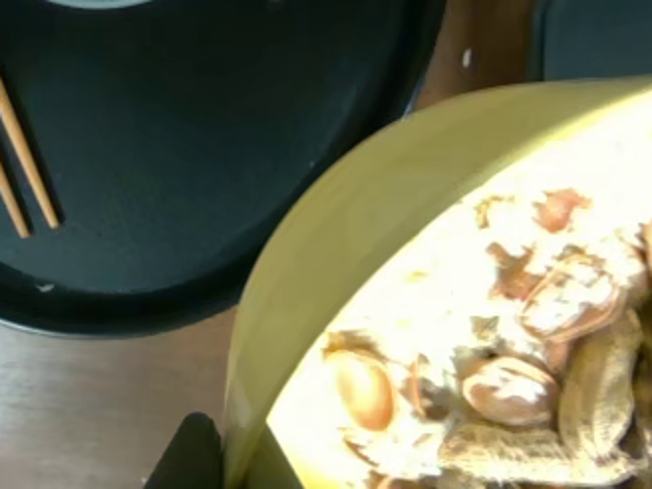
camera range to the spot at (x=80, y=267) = 320 millimeters.
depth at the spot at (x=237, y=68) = 271 millimeters.
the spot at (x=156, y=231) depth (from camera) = 304 millimeters.
